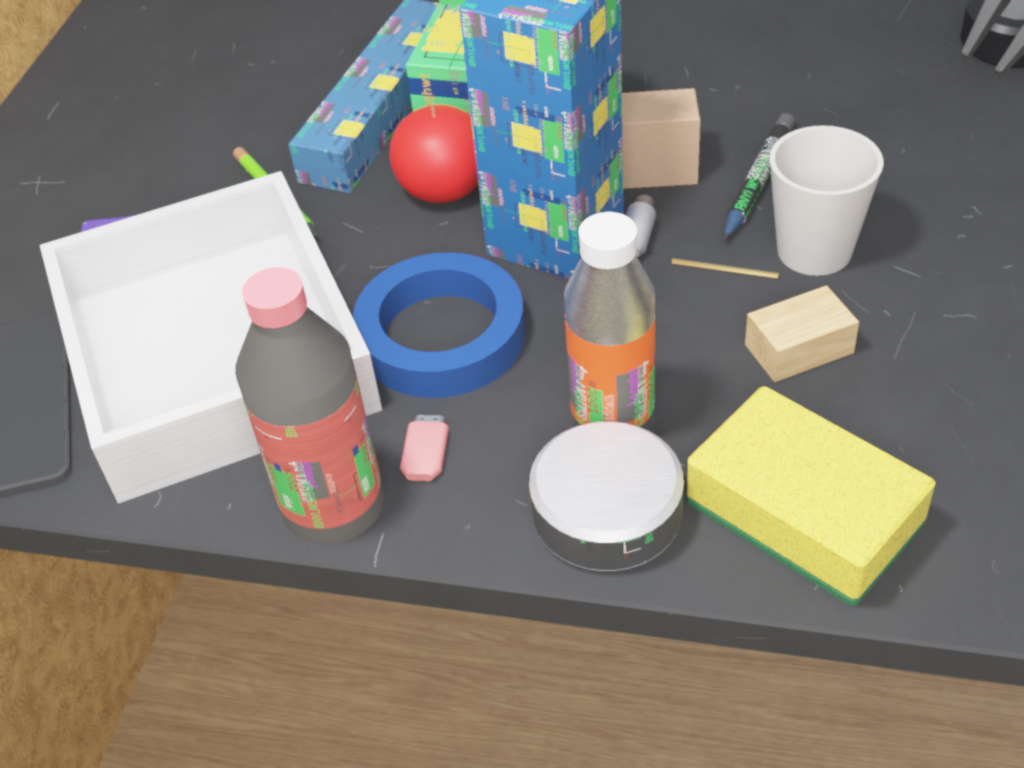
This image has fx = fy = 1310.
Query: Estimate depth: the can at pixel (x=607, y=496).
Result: The can at pixel (x=607, y=496) sits about 71.1 cm away.
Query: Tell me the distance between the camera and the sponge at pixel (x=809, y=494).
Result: Maybe 69.7 cm.
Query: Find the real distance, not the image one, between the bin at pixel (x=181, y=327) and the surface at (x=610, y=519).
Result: Just about 34.2 cm.
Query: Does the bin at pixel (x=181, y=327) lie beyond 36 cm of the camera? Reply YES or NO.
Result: YES
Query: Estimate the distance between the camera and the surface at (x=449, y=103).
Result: I'd estimate 95.6 cm.
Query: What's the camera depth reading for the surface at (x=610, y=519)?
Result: Looks like 70.0 cm.
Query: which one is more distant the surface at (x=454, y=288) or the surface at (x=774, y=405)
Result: The more distant is the surface at (x=454, y=288).
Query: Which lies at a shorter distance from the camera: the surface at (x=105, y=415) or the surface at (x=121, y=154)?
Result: The surface at (x=105, y=415) is closest.
